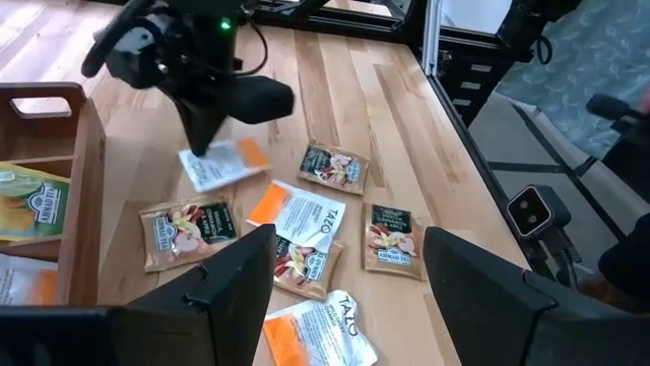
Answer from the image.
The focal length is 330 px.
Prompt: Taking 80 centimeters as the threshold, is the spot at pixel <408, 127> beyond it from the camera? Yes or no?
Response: No

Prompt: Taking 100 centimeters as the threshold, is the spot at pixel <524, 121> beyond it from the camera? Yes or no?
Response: Yes

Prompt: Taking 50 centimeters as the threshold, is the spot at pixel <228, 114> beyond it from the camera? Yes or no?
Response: No

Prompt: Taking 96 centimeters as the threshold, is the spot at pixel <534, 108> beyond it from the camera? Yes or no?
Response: Yes

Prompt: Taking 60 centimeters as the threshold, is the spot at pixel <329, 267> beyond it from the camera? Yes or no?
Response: No

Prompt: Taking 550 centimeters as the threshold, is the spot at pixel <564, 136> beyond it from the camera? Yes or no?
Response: No

